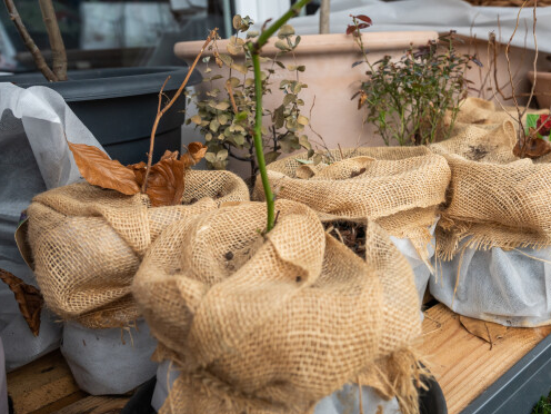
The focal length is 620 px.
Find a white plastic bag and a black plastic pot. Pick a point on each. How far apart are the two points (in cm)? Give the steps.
White plastic bag: at (11, 187), depth ≈ 81.8 cm
Black plastic pot: at (120, 105), depth ≈ 81.4 cm
Difference across the image ≈ 18.2 cm
Depth difference = 81.8 - 81.4 = 0.4 cm
Straight-line distance = sqrt(difference across the image^2 + depth difference^2) = sqrt(18.2^2 + 0.4^2) = 18.2 cm
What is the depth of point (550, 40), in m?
1.22
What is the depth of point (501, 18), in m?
1.16
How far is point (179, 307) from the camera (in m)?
0.50
